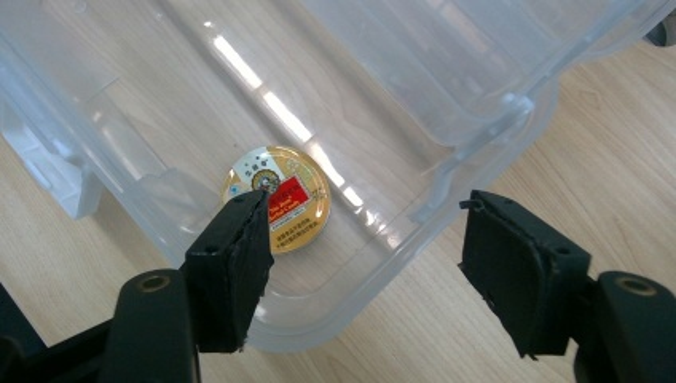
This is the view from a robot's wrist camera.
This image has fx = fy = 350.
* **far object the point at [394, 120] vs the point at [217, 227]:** The point at [394, 120]
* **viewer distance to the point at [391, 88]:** 266 millimetres
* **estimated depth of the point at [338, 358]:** 233 millimetres
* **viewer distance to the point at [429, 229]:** 251 millimetres
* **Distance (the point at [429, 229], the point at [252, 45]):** 192 millimetres
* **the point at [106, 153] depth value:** 245 millimetres
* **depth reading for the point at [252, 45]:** 265 millimetres
